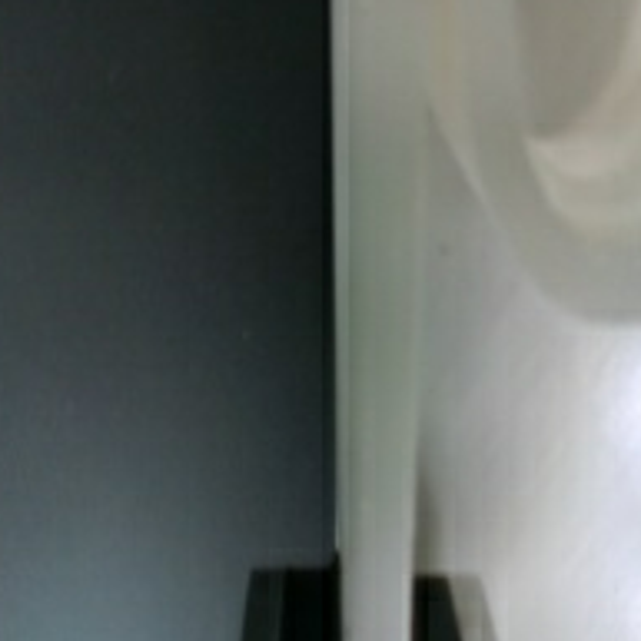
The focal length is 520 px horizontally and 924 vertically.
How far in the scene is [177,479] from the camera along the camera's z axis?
0.349 feet

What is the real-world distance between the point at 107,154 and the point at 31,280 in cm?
2.1

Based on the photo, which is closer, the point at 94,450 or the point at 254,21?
the point at 254,21

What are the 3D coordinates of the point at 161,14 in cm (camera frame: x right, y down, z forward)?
(-2.6, -2.8, 8.6)

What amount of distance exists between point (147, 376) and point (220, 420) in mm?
15

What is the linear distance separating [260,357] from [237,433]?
0.011 meters

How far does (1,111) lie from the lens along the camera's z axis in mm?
91

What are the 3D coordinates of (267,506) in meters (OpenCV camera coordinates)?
(-0.011, 0.021, 0.106)

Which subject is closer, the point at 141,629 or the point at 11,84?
the point at 11,84

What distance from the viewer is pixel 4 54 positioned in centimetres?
8.8

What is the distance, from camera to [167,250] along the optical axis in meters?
0.095

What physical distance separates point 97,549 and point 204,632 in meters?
0.024

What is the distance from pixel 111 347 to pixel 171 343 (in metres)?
0.011

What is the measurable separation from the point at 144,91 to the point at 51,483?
0.168 feet

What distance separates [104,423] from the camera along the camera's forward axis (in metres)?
0.104

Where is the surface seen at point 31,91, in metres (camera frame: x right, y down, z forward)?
(-0.049, -0.022, 0.090)

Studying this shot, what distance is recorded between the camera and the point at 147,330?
99 mm

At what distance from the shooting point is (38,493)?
0.355 ft

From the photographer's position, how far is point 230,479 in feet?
0.347

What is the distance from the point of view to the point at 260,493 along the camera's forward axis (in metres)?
0.105
